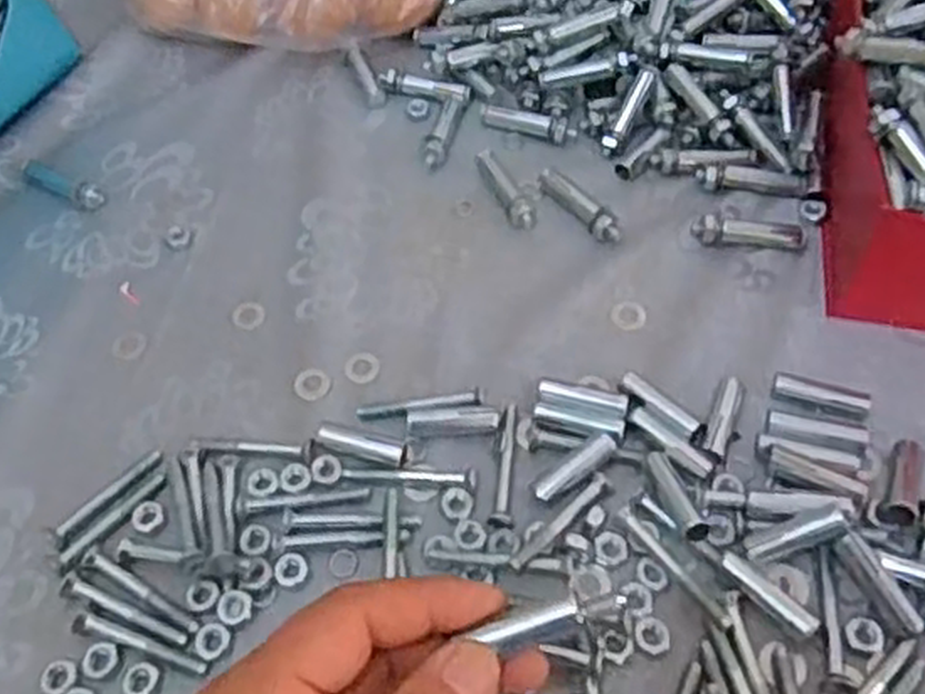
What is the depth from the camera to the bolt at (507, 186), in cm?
50.1
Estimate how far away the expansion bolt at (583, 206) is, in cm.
49.3
